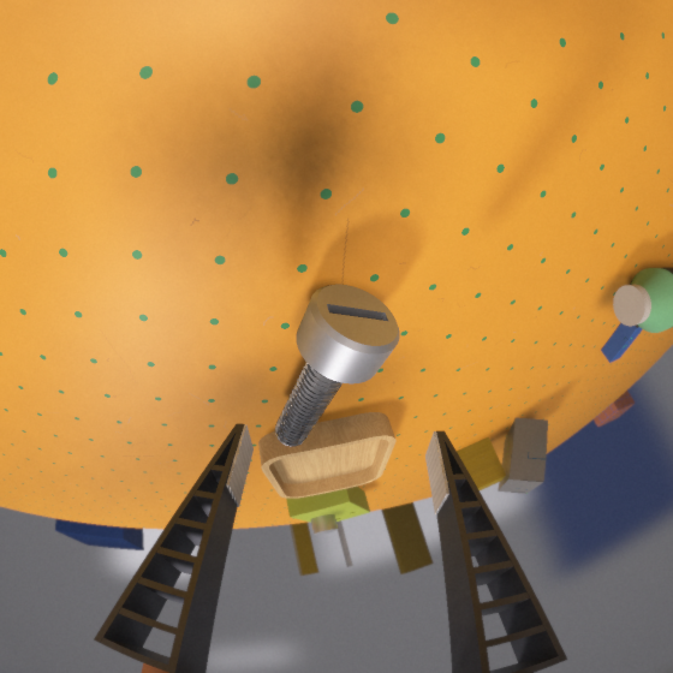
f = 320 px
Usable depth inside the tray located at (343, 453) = 1.4 centimetres
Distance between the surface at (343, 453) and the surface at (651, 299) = 28.4 centimetres
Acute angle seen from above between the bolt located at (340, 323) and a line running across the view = 68°
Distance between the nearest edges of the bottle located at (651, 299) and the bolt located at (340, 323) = 19.1 centimetres
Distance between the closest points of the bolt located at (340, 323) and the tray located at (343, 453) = 2.9 centimetres
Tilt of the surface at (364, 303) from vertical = 1°
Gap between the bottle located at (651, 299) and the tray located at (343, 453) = 19.7 centimetres
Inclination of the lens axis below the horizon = 40°
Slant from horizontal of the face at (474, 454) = 90°
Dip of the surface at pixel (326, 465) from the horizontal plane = 0°
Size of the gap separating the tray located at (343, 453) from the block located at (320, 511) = 1.5 centimetres
